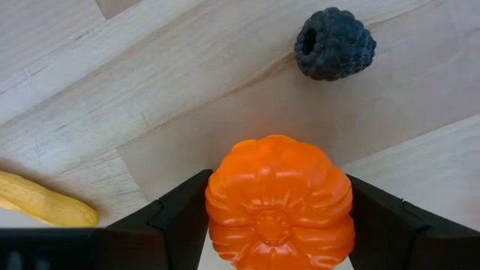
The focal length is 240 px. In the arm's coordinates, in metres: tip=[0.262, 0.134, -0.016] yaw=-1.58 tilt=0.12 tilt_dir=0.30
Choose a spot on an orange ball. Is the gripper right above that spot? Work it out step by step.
Orange ball: pixel (279, 202)
Going straight down, the gripper lands at: (264, 179)
Error right in the image ≈ 0.003 m
Error up in the image ≈ 0.008 m, after correcting for the viewing angle (in raw pixels, the point is below the landing spot)
Image right, in the arm's axes = (cos(yaw), sin(yaw)) = (cos(-1.58), sin(-1.58)) = (-0.009, -1.000)
Image up, in the arm's axes = (-sin(yaw), cos(yaw)) = (1.000, -0.009)
Move = error right × image right + error up × image up = 0.003 × (-0.009, -1.000) + 0.008 × (1.000, -0.009) = (0.008, -0.003) m
Target = tip + move = (0.262, 0.134) + (0.008, -0.003) = (0.270, 0.131) m
Length of the move = √(0.008² + (-0.003)²) = 0.009 m
Lined up (within 0.02 m)? 0.009 < 0.02, so yes
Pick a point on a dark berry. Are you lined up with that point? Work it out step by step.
Dark berry: pixel (334, 43)
Going straight down, the gripper lands at: (264, 179)
Error right in the image ≈ 0.019 m
Error up in the image ≈ 0.055 m
Image right, in the arm's axes = (cos(yaw), sin(yaw)) = (cos(-1.58), sin(-1.58)) = (-0.009, -1.000)
Image up, in the arm's axes = (-sin(yaw), cos(yaw)) = (1.000, -0.009)
Move = error right × image right + error up × image up = 0.019 × (-0.009, -1.000) + 0.055 × (1.000, -0.009) = (0.055, -0.019) m
Target = tip + move = (0.262, 0.134) + (0.055, -0.019) = (0.317, 0.115) m
Length of the move = √(0.055² + (-0.019)²) = 0.058 m
Lined up (within 0.02 m)? 0.058 ≥ 0.02, so no
